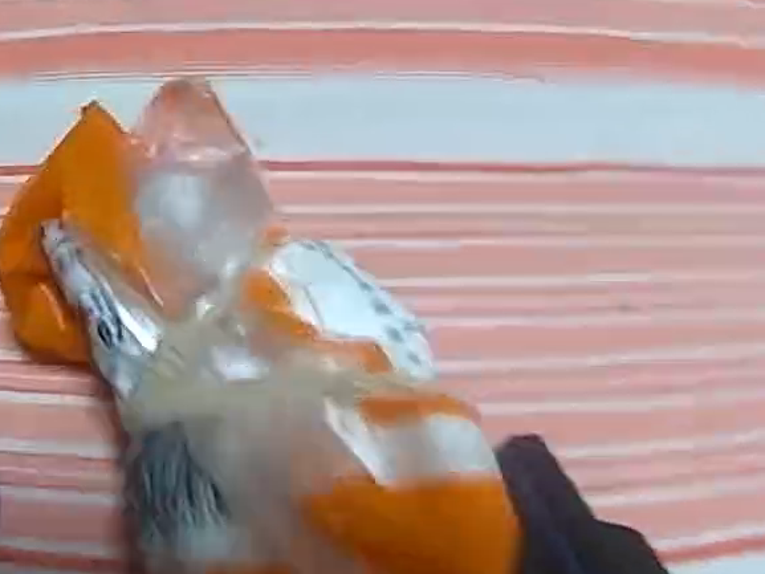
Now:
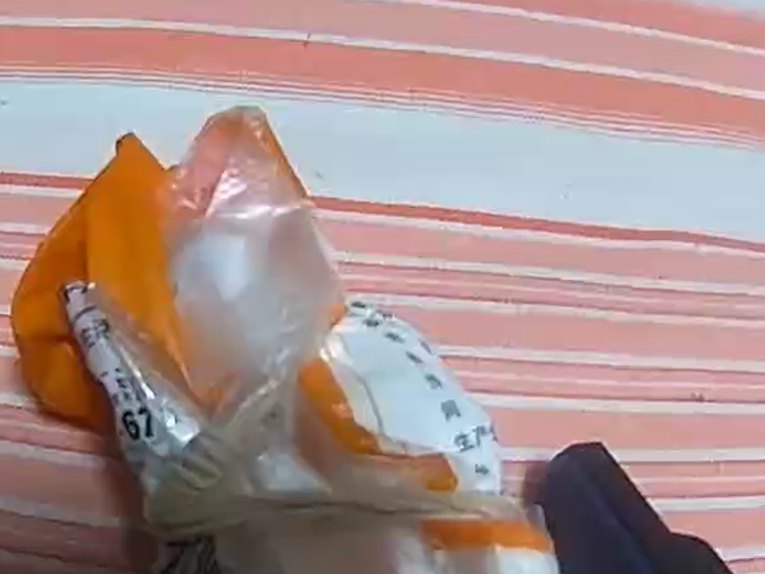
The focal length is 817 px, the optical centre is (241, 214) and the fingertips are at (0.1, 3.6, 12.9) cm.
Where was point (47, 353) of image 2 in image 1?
[28, 293]
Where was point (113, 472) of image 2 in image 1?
[104, 408]
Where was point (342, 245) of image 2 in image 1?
[286, 198]
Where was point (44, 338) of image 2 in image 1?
[25, 277]
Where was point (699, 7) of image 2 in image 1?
out of view
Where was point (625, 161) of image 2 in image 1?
[547, 105]
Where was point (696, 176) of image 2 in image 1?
[616, 115]
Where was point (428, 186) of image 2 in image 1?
[363, 143]
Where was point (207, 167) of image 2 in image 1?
[160, 126]
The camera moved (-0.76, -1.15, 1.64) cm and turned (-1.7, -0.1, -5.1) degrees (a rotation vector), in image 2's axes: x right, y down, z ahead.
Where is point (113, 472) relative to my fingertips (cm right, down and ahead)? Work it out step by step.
Match in image 1: (104, 408)
Lens distortion: small
Corrected for the turn = (104, 408) rotated by (1.7, 0.1, 5.1) degrees = (91, 370)
Parallax in y = 370 - 472 = -102 px
Pixels from centre = 370 - 214 = 156 px
Depth = (focal length × move down - pixels from centre × move ahead) / parallax = (817 × (-1.15) - 156 × 1.64) / (-102) = (-939.55 - 255.84) / (-102) = -1195.39 / (-102) = 11.7 cm
Right of the camera ≈ -1.9 cm
Down from the camera ≈ 3.9 cm
Offset = (right, down, depth) - fingertips = (-1.9, 3.9, 11.7) - (0.1, 3.6, 12.9) = (-2.0, 0.3, -1.2) cm
Between the fingers? maybe
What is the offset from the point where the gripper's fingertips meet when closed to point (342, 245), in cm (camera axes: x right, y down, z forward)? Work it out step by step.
Match in image 1: (286, 198)
Lens distortion: small
Corrected for the turn = (286, 198) rotated by (1.7, 0.1, 5.1) degrees = (290, 178)
Parallax in y = 178 - 245 = -67 px
Pixels from centre = 178 - 214 = -36 px
Depth = (focal length × move down - pixels from centre × move ahead) / parallax = (817 × (-1.15) - (-36) × 1.64) / (-67) = (-939.55 - (-59.04)) / (-67) = -880.51 / (-67) = 13.1 cm
Right of the camera = (x - centre x) × depth / focal length = (342 - 241) × 13.1 / 817 = 1.6 cm
Down from the camera = (y - centre y) × depth / focal length = (245 - 214) × 13.1 / 817 = 0.5 cm
Offset = (right, down, depth) - fingertips = (1.6, 0.5, 13.1) - (0.1, 3.6, 12.9) = (1.5, -3.1, 0.2) cm
Between the fingers? no
